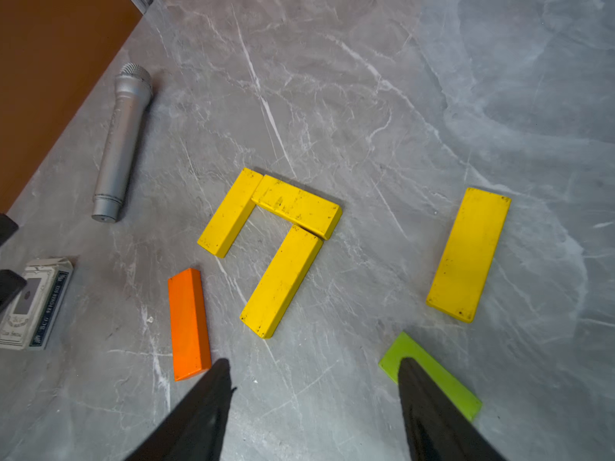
Compute the depth of the spot at x=288, y=72 in camera coordinates. Use centimetres.
33.5cm
depth from camera for the spot at x=178, y=406
Use centimetres.
7.4cm
Say whether the spot at x=451, y=15 sits closer to the lens than the spot at x=135, y=15 does. Return a boolean.
True
Find the distance between the spot at x=451, y=430 and the camera. Use centimetres.
6.3cm
Please determine whether the spot at x=528, y=14 is closer to the camera than the spot at x=592, y=362. Return a boolean.
False
